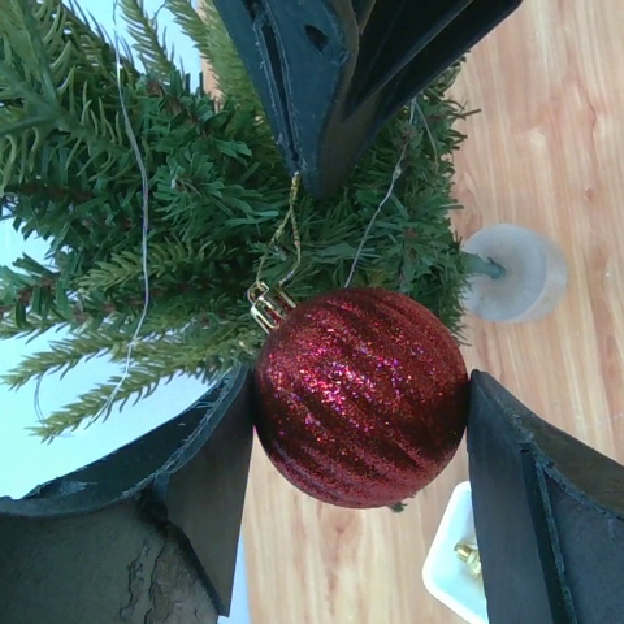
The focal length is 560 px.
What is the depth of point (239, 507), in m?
0.120
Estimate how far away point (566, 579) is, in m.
0.075
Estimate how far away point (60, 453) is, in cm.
51.5
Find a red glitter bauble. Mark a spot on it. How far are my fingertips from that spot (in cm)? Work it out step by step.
Where the fingertips would meet: at (362, 383), depth: about 14.9 cm
Red glitter bauble: at (359, 373), depth: about 12.9 cm
Ahead = object depth - fingertip depth = 12.9 - 14.9 = -2.0 cm
Right of the fingertips: about 0.0 cm
Down from the fingertips: about -0.5 cm
Distance = sqrt(ahead^2 + right^2 + down^2) = sqrt((-2.0)^2 + 0.0^2 + (-0.5)^2) = 2.1 cm
